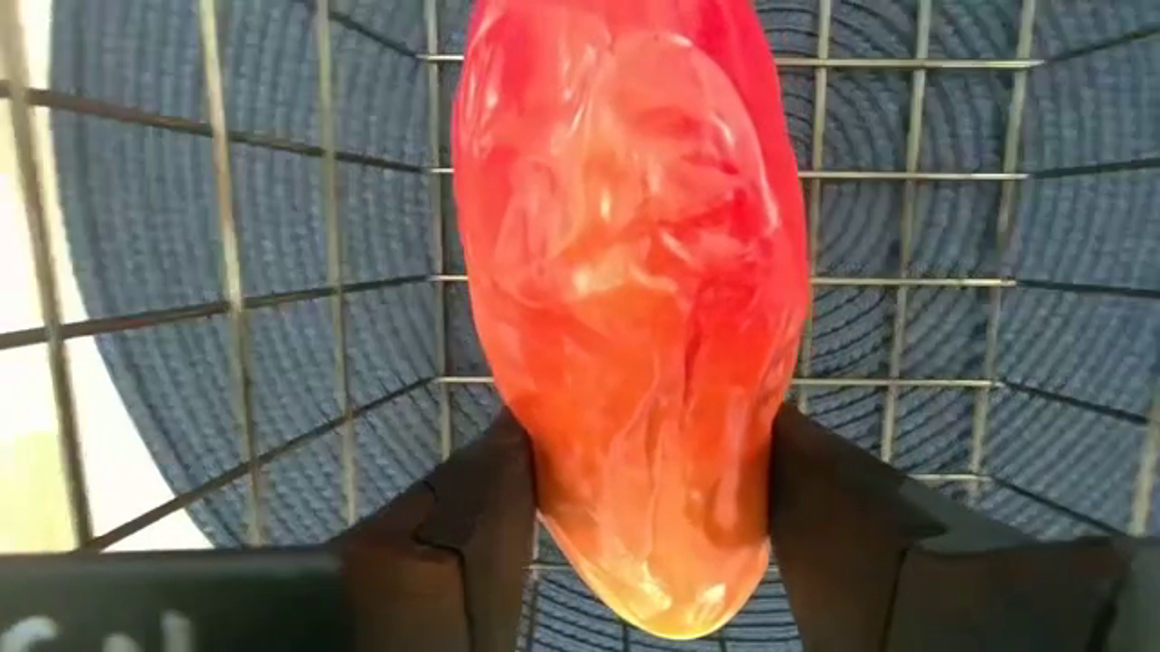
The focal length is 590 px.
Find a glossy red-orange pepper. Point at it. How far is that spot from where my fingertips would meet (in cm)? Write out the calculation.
Where the fingertips would meet: pixel (640, 434), depth ≈ 11.0 cm
Glossy red-orange pepper: pixel (629, 191), depth ≈ 8.2 cm
Ahead = object depth - fingertip depth = 8.2 - 11.0 = -2.8 cm
Right of the fingertips ≈ -0.4 cm
Down from the fingertips ≈ -3.9 cm
Distance = sqrt(ahead^2 + right^2 + down^2) = sqrt((-2.8)^2 + (-0.4)^2 + (-3.9)^2) = 4.8 cm
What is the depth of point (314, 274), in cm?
16.5
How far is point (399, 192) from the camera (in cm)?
16.2
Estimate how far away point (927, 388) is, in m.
0.167
